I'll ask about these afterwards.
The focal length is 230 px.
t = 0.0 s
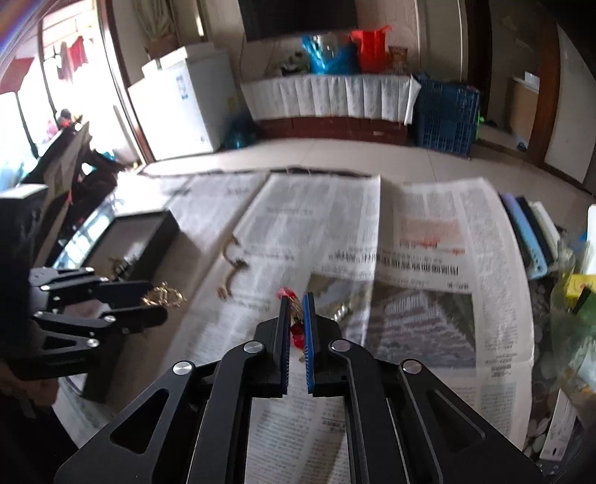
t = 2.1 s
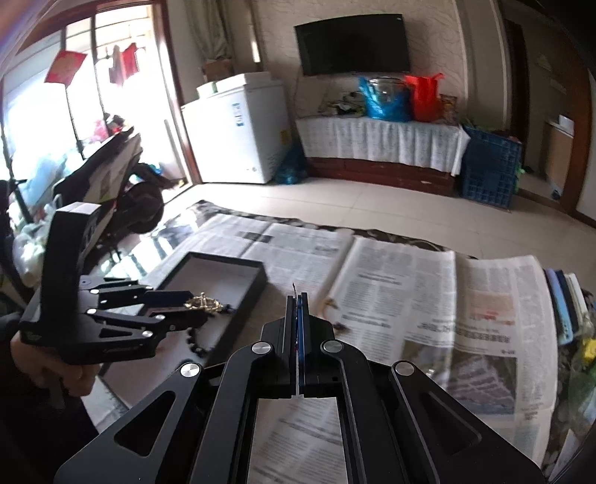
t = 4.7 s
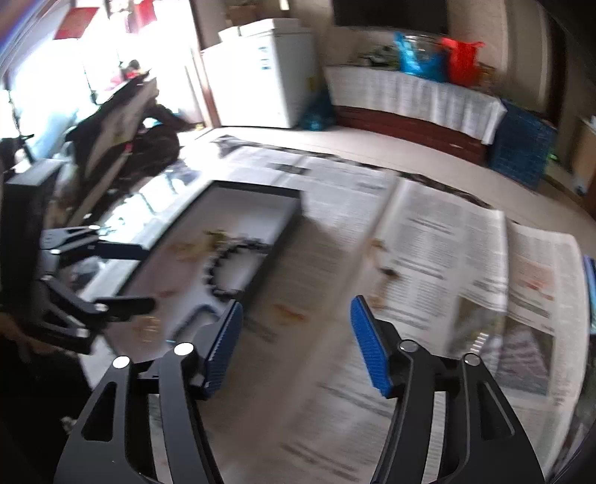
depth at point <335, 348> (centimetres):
20.0
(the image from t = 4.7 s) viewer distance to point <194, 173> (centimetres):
47.1
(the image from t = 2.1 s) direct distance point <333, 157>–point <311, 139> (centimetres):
21.9
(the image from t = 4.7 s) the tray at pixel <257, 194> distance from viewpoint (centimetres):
33.1
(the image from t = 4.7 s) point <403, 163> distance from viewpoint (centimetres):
117.2
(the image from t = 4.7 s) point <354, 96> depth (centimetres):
133.3
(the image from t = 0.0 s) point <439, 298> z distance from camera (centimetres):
20.0
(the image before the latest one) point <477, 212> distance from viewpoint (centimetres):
115.4
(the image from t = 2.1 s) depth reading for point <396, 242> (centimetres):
40.1
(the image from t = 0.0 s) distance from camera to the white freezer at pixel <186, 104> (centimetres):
131.9
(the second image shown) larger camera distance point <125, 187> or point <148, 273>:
point <125, 187>
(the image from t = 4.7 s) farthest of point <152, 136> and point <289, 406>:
point <152, 136>
